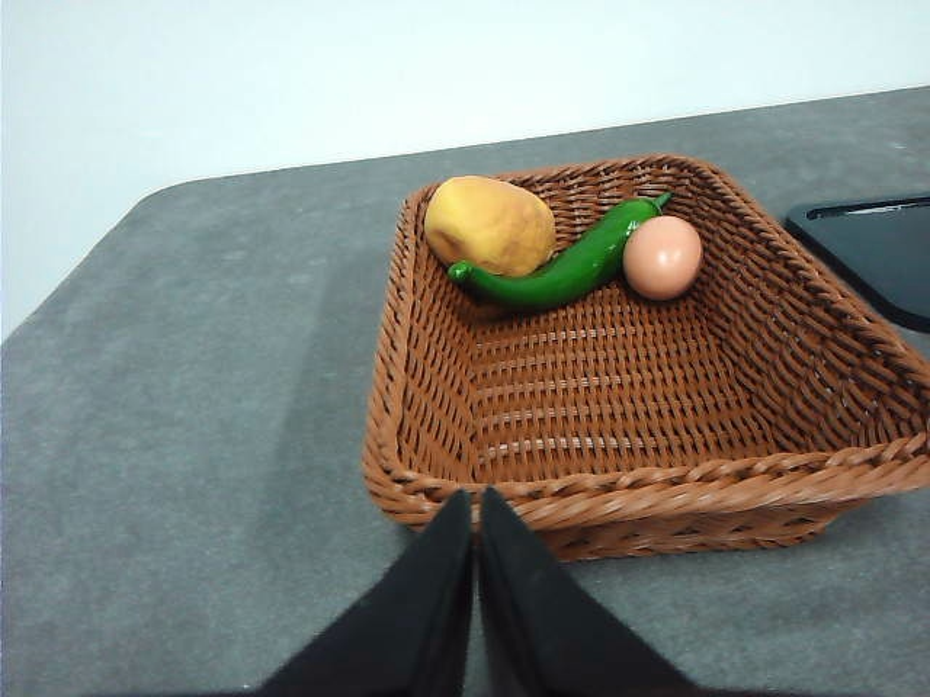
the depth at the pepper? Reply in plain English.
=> 38.0 centimetres, roughly.
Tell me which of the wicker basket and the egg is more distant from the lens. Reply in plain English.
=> Farther: the egg
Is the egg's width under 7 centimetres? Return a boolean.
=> True
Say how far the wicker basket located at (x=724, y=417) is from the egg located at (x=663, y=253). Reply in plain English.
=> I get 10.3 centimetres.
